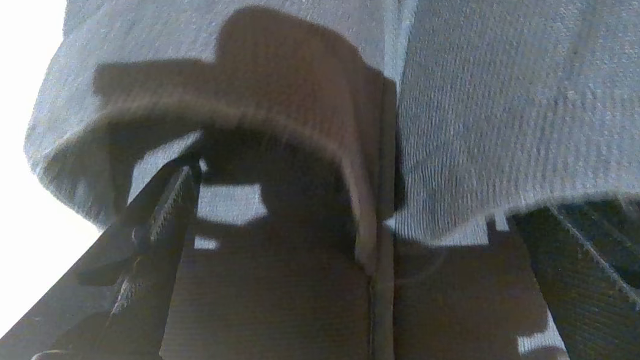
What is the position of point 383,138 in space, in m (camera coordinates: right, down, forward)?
(0.017, -0.011, 0.103)

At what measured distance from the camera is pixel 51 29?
0.399 feet

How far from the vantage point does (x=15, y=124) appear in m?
0.120

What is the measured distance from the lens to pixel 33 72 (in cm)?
12.0

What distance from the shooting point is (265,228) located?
4.14 inches

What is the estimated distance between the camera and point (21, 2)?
0.120 metres

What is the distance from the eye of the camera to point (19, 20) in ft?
0.395

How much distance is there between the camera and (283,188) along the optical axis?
106 millimetres

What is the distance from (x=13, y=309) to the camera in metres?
0.121
